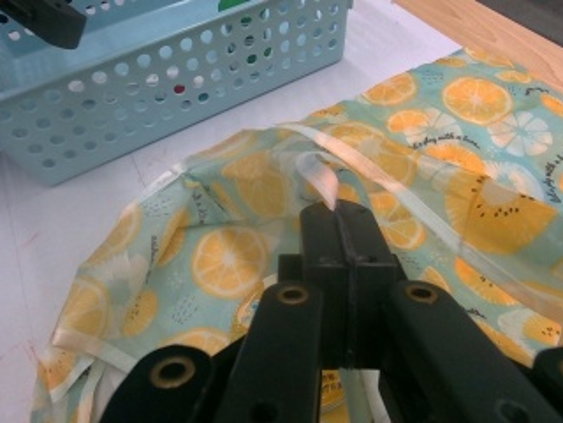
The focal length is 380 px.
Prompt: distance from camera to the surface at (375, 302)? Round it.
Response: about 8 centimetres

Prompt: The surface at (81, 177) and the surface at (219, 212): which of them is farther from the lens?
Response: the surface at (81, 177)

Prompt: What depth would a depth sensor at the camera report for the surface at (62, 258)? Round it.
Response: about 26 centimetres

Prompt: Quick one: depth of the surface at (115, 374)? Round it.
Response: about 20 centimetres

